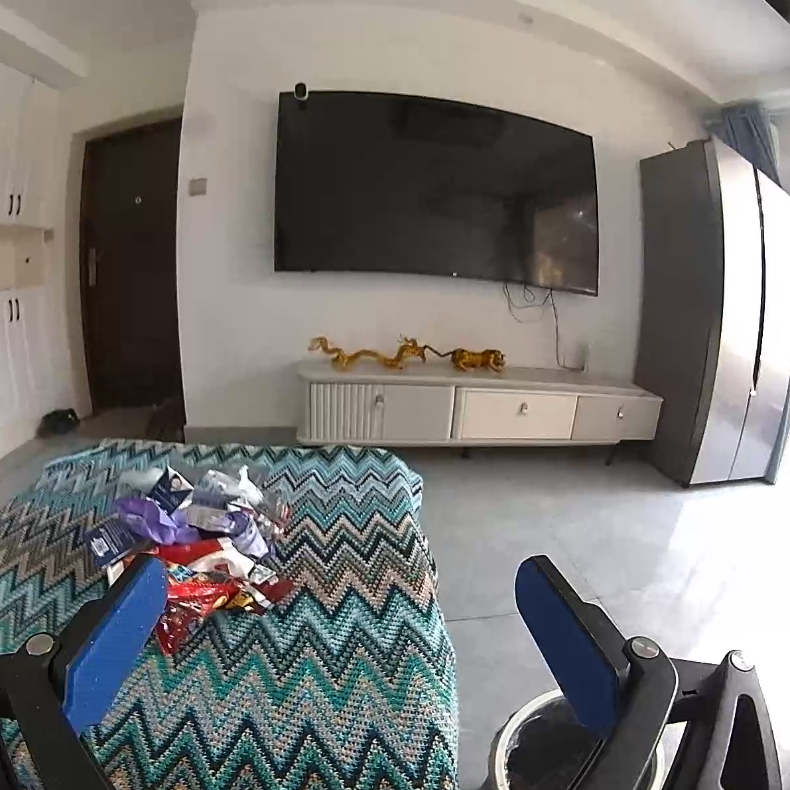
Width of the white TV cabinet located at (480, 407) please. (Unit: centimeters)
Roughly 31.3 cm
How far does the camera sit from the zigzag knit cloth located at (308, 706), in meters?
Roughly 0.236 m
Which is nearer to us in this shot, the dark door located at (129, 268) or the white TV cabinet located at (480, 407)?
The white TV cabinet
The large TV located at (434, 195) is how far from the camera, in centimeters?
Roughly 154.8 cm
